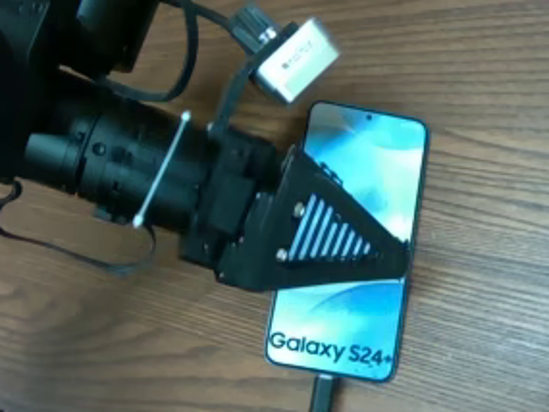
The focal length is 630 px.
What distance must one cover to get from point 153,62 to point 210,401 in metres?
0.257

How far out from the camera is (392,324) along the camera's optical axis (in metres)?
0.350

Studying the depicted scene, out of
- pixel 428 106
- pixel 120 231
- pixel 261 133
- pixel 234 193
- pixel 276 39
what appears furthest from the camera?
pixel 120 231

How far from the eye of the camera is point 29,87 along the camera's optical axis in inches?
10.46

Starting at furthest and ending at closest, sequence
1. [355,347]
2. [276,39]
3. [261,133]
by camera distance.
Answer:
[261,133]
[355,347]
[276,39]

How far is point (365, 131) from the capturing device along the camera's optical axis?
37.9 cm

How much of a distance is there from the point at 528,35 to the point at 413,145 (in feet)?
0.322

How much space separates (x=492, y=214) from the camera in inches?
13.98

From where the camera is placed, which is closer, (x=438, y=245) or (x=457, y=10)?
(x=438, y=245)

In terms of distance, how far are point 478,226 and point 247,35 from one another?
169 mm

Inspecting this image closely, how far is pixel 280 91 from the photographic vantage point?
30.8cm

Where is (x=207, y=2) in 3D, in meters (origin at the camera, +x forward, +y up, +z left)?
(0.483, 0.157, 0.051)

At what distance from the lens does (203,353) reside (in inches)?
16.25

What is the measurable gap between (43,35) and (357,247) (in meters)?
0.172

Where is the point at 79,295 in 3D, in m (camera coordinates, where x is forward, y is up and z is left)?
(0.466, -0.065, 0.141)

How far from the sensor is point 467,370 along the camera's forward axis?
34.1cm

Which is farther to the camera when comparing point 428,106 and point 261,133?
point 261,133

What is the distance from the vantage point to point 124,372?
0.435m

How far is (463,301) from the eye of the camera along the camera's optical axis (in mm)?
351

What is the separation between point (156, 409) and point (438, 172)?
0.781ft

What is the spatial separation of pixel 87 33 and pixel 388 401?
0.824 ft

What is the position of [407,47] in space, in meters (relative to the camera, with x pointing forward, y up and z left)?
(0.403, 0.104, -0.088)

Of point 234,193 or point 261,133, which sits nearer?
point 234,193
